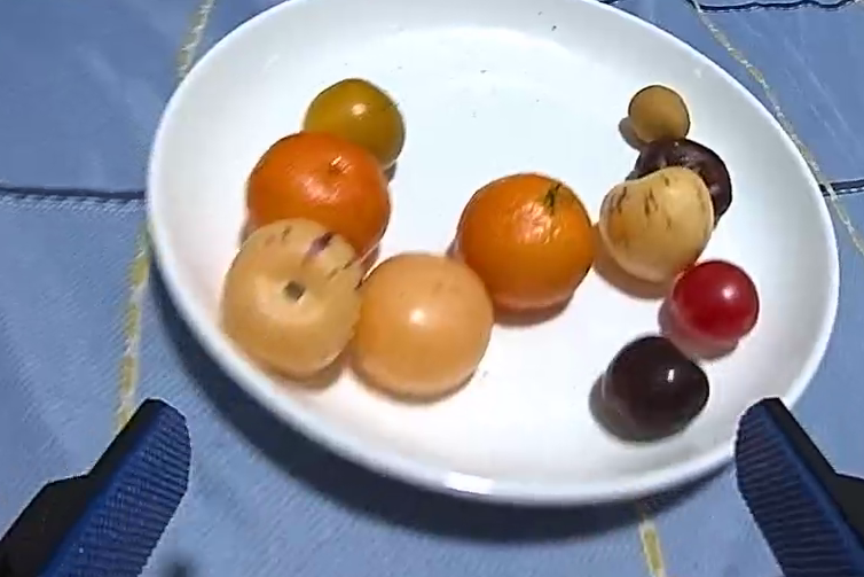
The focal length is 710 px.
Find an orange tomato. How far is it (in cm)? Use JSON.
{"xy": [314, 178], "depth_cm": 21.0}
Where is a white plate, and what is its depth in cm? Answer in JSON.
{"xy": [505, 73], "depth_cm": 33.0}
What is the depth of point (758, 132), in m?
0.294
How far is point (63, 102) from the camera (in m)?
0.284
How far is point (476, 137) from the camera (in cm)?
29.8
